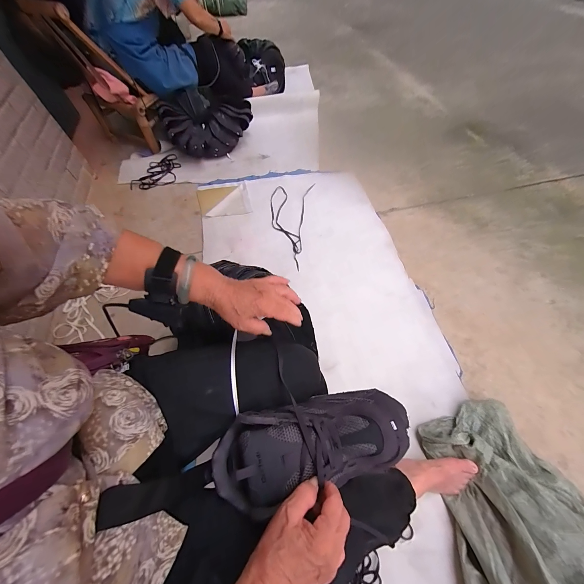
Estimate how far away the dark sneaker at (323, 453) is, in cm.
36.8
